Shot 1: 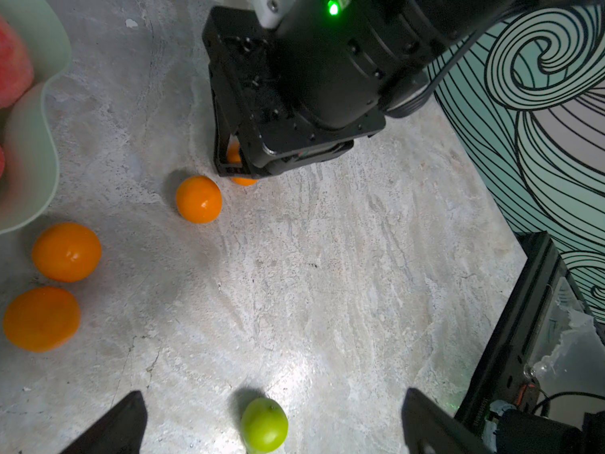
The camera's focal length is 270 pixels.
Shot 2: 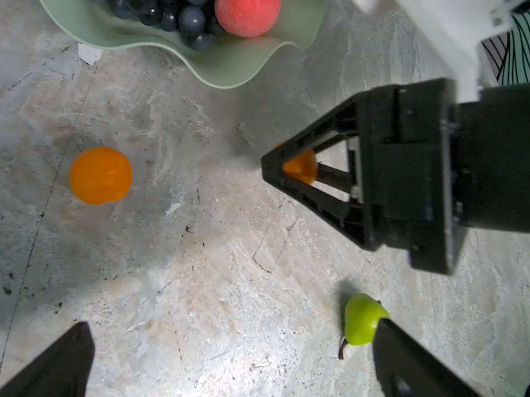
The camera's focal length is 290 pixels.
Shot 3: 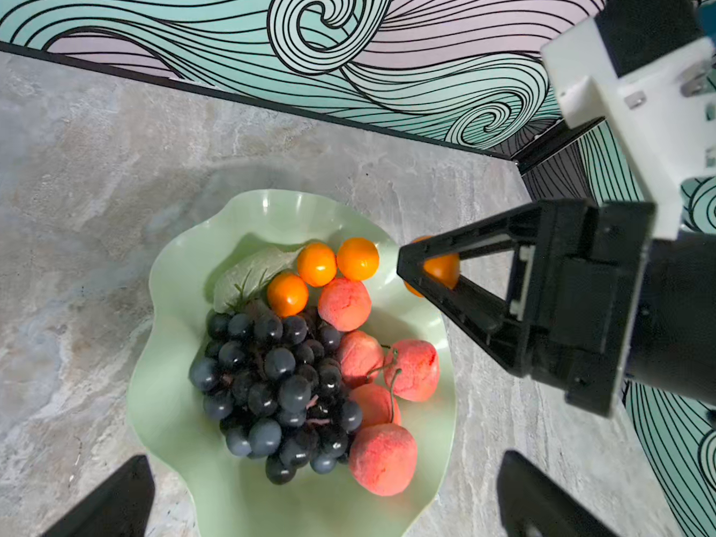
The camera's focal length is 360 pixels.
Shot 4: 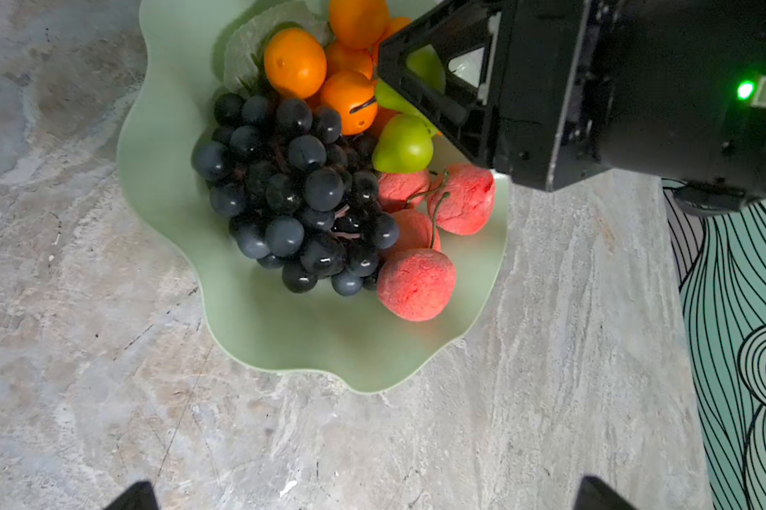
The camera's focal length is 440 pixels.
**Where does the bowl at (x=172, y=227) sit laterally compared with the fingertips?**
Left 7.8 cm

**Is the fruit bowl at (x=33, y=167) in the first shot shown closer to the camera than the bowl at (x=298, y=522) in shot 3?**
Yep

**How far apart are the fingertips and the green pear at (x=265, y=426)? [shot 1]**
10.3 cm

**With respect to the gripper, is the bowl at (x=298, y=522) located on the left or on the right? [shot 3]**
Left

